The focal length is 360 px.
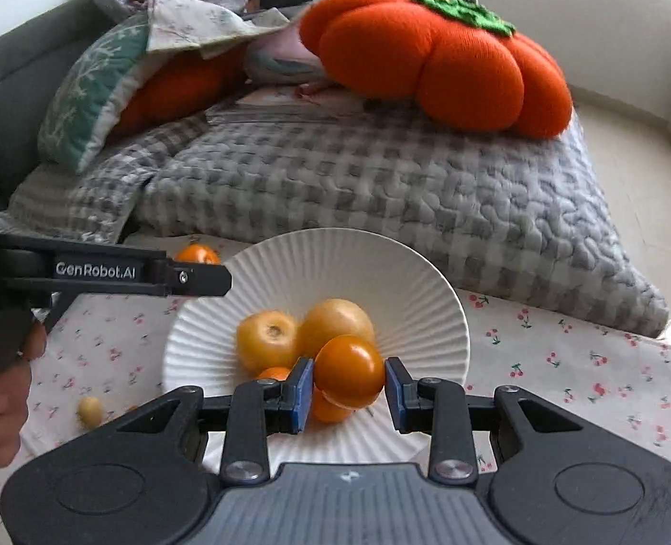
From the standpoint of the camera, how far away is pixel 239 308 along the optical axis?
0.908ft

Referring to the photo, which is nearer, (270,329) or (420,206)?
(270,329)

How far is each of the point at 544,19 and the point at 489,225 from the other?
6.639 feet

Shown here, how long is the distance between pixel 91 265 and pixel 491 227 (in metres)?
0.27

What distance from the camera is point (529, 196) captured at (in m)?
0.27

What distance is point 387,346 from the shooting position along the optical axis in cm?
24.4

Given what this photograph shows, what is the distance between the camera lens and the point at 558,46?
55.62 inches

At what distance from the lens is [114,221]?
376 mm

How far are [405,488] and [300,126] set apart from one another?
407 mm

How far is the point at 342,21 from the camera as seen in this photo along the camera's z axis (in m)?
0.31

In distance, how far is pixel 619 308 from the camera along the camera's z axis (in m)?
0.23

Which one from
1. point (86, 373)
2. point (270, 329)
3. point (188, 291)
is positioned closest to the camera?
point (188, 291)

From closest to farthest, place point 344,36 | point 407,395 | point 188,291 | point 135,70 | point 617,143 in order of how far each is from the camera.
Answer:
point 407,395 → point 188,291 → point 344,36 → point 135,70 → point 617,143

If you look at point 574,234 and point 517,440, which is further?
point 574,234

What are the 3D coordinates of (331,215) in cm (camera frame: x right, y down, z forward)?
(-0.4, -5.1, 31.7)

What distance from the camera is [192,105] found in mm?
513

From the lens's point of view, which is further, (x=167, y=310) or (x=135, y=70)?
(x=135, y=70)

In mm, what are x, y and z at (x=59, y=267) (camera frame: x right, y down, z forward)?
(-94, -3, 95)

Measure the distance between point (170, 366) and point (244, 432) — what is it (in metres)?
0.19

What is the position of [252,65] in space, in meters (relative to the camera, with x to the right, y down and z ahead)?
(-0.139, -0.341, 0.503)

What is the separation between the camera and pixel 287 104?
435 mm

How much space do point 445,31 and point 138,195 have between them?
409 mm

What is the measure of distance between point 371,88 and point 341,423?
31.7 centimetres
